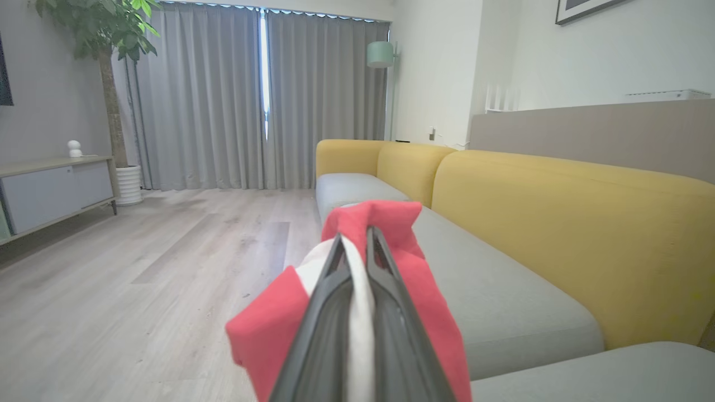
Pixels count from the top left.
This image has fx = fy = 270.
> Give me the range from the camera to the wooden floor at pixel x=167, y=268.
~1.44 m.
> what depth is pixel x=617, y=162 at
~0.92 m.
> does the yellow-backed sofa at pixel x=558, y=223 sit closer to the lens than the potted tree at pixel x=105, y=33 does
Yes.
> Which one is closer to the lens, pixel x=514, y=85 or pixel x=264, y=29, in this image?
Pixel x=514, y=85.
